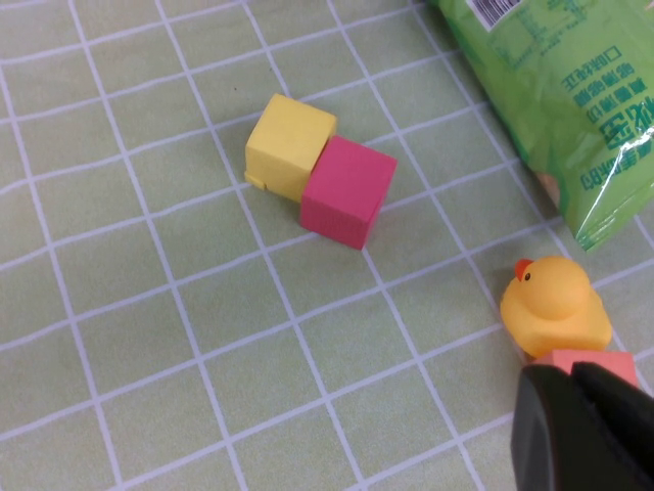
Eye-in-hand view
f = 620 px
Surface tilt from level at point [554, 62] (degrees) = 48
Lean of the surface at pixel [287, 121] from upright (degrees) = 89
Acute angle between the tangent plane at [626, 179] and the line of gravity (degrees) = 48
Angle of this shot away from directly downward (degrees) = 25
